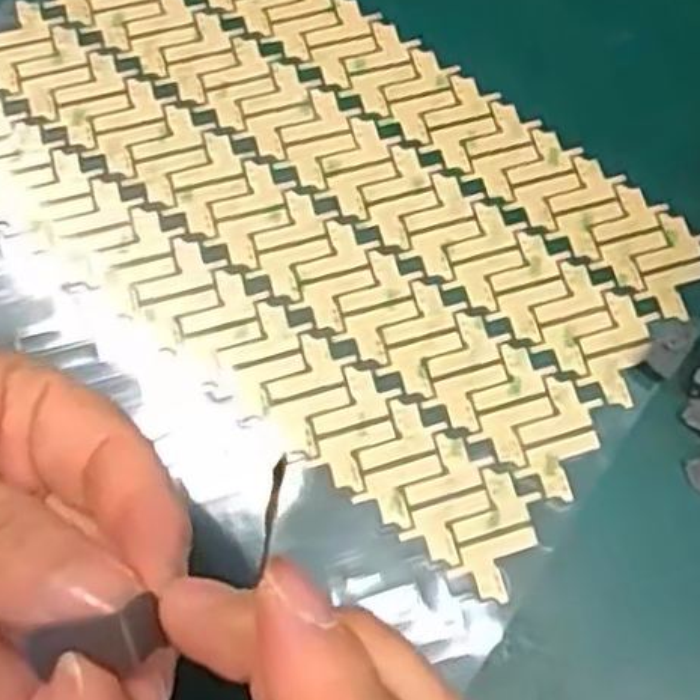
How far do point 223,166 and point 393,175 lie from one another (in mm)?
54

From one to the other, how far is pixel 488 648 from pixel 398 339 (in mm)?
89

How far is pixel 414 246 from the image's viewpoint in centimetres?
30.6

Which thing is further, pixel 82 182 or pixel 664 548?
pixel 82 182

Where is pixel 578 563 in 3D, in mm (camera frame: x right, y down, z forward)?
(64, 59, 281)

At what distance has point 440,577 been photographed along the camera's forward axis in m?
0.281

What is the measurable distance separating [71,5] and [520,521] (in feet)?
0.732

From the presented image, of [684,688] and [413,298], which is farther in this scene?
[413,298]

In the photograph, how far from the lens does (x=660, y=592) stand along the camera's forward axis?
0.913 ft

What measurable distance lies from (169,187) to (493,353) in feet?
0.372

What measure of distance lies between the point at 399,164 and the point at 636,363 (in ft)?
0.318

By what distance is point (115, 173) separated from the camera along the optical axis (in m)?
0.313

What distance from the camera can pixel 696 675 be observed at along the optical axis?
10.76 inches

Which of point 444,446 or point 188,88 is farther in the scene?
point 188,88

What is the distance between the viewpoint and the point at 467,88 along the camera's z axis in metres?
0.320

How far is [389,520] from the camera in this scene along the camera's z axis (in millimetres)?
285

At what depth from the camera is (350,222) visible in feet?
1.012

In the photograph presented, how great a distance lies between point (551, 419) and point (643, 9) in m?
0.152

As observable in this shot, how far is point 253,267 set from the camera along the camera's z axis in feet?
1.002

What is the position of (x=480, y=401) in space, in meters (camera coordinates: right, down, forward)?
(0.039, 0.015, 0.294)

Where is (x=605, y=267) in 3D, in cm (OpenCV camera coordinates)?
(8.1, -2.6, 30.4)
